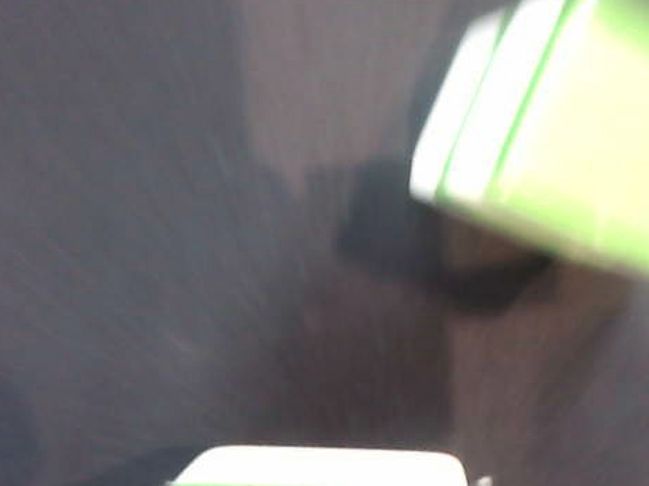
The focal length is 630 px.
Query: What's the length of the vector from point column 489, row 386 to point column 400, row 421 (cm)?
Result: 2.3
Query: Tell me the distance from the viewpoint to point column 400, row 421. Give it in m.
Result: 0.142
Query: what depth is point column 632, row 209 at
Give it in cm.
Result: 9.8
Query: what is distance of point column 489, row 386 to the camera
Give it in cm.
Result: 14.6
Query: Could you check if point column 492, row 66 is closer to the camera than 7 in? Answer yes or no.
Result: yes
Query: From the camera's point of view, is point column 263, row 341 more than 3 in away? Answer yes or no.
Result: yes
